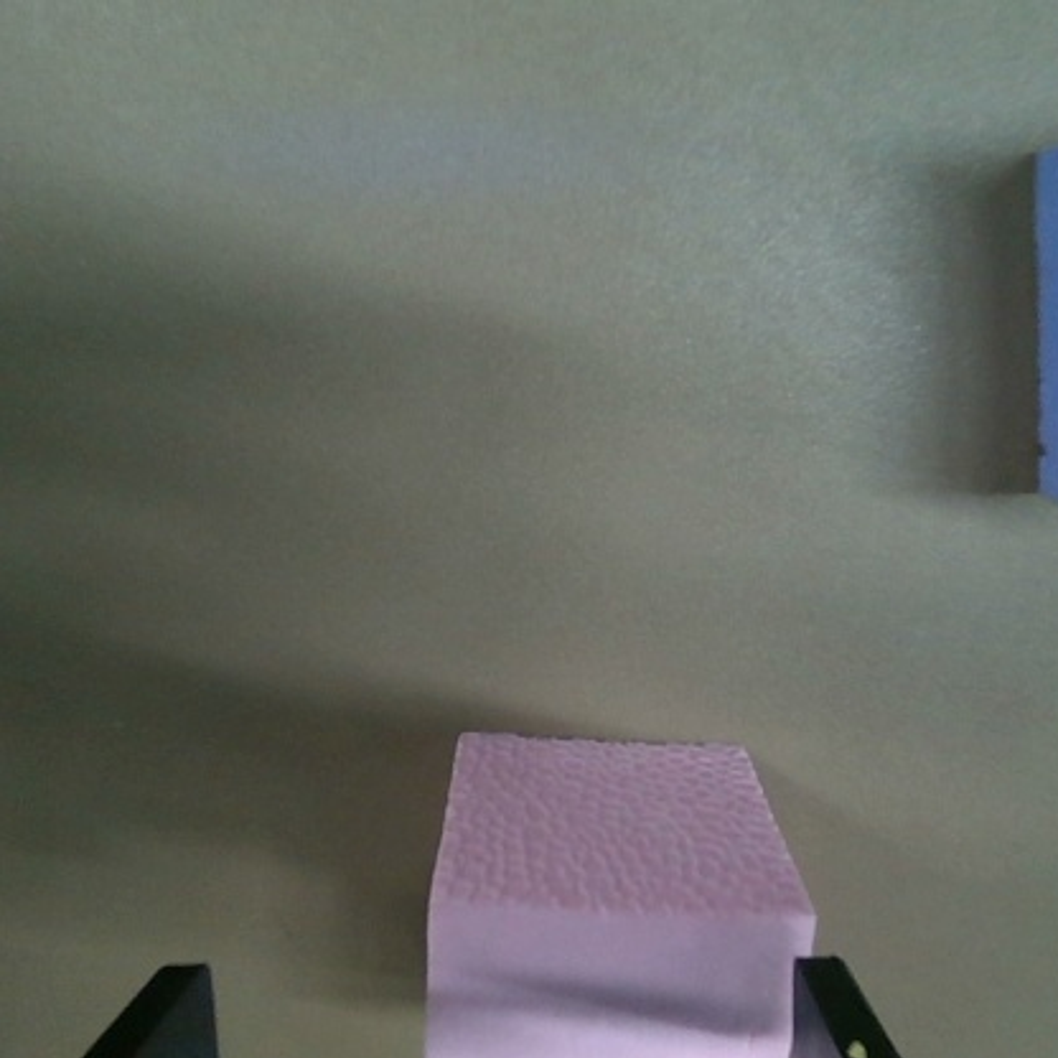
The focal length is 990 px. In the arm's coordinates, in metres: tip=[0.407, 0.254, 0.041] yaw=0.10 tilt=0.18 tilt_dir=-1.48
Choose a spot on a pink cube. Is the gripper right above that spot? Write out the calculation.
Pink cube: at (604, 977)
Spot straight below the gripper: (505, 972)
Error right in the image: about 0.016 m
Error up in the image: about 0.007 m
Image right, in the arm's axes = (cos(yaw), sin(yaw)) = (cos(0.10), sin(0.10)) = (0.995, 0.100)
Image up, in the arm's axes = (-sin(yaw), cos(yaw)) = (-0.100, 0.995)
Move = error right * image right + error up * image up = 0.016 * (0.995, 0.100) + 0.007 * (-0.100, 0.995) = (0.015, 0.009) m
Target = tip + move = (0.407, 0.254) + (0.015, 0.009) = (0.422, 0.263) m
Length of the move = sqrt(0.015^2 + 0.009^2) = 0.017 m
Lined up (within 0.02 m)? 0.017 < 0.02, so yes
